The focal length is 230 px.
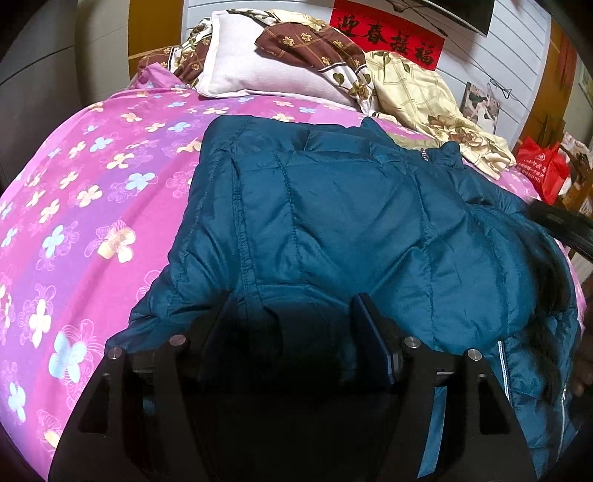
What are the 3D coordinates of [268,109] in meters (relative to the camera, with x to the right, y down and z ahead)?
(-0.047, -0.253, 0.381)

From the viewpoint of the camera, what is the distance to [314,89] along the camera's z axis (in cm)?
46.8

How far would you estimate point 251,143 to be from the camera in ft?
0.525

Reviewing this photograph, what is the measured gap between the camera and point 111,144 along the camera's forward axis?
0.257 meters

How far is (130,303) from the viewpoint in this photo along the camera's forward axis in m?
0.125

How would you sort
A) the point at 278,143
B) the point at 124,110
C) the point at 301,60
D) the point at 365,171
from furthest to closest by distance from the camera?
the point at 301,60
the point at 124,110
the point at 278,143
the point at 365,171

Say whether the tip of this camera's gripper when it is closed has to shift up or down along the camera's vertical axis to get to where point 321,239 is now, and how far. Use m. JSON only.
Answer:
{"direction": "up", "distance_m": 0.037}

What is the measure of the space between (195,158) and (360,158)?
199 mm

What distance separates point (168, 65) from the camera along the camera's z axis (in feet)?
1.603

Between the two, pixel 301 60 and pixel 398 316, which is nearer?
pixel 398 316

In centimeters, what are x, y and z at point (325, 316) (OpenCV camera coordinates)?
(1.6, 3.7, 10.9)

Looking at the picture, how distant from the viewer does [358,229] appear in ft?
0.387

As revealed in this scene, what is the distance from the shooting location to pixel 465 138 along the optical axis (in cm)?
55.4

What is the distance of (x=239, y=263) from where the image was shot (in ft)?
0.387

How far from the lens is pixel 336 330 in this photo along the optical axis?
0.106m

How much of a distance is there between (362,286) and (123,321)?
154 millimetres

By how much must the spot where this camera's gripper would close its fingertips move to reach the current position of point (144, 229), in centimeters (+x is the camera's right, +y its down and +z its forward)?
(-12.8, -4.6, 3.7)

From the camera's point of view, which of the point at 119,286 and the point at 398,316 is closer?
the point at 398,316

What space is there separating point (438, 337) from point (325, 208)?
0.094 metres

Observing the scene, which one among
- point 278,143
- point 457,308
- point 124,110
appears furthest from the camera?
point 124,110

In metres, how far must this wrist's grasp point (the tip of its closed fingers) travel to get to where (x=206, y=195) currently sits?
0.083

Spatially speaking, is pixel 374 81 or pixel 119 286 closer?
pixel 119 286

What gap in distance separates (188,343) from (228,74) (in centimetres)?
55.1

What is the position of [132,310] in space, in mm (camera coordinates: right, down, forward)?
(-99, 41, 109)

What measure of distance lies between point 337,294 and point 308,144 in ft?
0.445

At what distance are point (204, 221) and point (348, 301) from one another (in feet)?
0.295

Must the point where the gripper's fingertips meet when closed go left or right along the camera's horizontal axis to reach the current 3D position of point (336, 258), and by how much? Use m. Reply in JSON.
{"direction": "right", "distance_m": 0.022}
